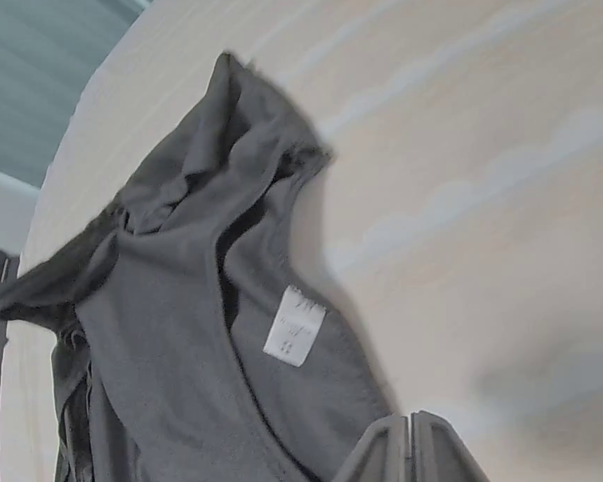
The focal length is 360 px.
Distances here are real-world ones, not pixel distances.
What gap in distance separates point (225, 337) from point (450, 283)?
120mm

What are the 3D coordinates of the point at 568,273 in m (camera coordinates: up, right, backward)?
(-0.011, 0.085, -0.096)

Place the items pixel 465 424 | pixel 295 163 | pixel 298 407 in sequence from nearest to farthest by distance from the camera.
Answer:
pixel 465 424 < pixel 298 407 < pixel 295 163

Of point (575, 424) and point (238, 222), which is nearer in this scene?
point (575, 424)

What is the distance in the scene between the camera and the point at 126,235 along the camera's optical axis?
32.2cm

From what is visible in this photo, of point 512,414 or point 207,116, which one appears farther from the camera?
point 207,116

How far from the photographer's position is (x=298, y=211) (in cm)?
19.3

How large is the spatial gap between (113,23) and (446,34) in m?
1.74

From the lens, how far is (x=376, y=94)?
181 mm

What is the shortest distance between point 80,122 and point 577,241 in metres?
1.20

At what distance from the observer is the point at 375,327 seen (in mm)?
142

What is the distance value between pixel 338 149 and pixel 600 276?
0.449 feet

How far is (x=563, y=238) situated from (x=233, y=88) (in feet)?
0.78

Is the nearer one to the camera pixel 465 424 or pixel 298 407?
pixel 465 424

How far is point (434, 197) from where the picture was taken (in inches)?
5.49

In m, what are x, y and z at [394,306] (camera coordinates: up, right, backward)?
(-0.026, 0.036, -0.139)

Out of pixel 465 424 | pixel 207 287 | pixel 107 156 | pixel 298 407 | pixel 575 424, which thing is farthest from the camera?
pixel 107 156

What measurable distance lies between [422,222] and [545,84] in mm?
78

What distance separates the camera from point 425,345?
12.5 centimetres

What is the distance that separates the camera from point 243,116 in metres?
0.25

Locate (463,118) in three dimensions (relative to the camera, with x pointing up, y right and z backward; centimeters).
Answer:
(5.3, 6.8, -14.0)

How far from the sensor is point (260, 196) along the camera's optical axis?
0.659 feet

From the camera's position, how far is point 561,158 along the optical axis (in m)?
0.11
